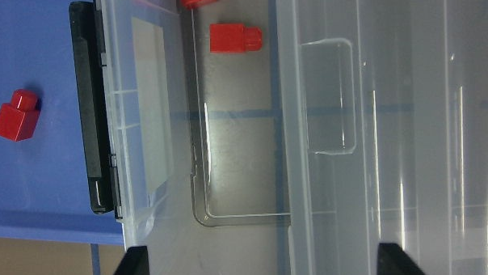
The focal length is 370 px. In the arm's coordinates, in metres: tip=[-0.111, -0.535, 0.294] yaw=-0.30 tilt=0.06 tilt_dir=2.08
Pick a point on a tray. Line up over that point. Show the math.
Tray: at (19, 189)
Spot straight below the gripper: (254, 147)
Gap right in the picture ≈ -0.300 m
Gap up in the picture ≈ -0.052 m
Picture right, in the arm's axes = (cos(yaw), sin(yaw)) = (cos(-0.30), sin(-0.30)) = (0.955, -0.296)
Picture up, in the arm's axes = (-sin(yaw), cos(yaw)) = (0.296, 0.955)
Move = gap right × picture right + gap up × picture up = -0.300 × (0.955, -0.296) + (-0.052) × (0.296, 0.955) = (-0.302, 0.039) m
Target = tip + move = (-0.111, -0.535) + (-0.302, 0.039) = (-0.413, -0.496) m
Distance to move = √((-0.302)² + 0.039²) = 0.305 m
Lined up already (within 0.02 m)? 0.305 ≥ 0.02, so no
